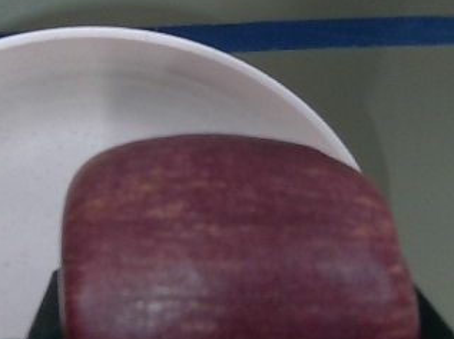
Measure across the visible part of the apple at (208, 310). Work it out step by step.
Physical size ≈ 6.5 cm
Edges: (63, 310), (417, 310)
Size in pixels = 417 − 63 = 354 px
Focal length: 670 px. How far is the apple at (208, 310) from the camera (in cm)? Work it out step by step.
Distance from the camera = focal length × physical size ÷ size in pixels = 670 × 6.5 ÷ 354 = 12.3 cm
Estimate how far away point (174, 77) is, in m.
0.21
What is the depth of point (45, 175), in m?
0.23
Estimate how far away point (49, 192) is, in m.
0.23
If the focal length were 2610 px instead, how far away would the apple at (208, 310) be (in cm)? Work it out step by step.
Distance from the camera = focal length × physical size ÷ size in pixels = 2610 × 6.5 ÷ 354 = 47.9 cm
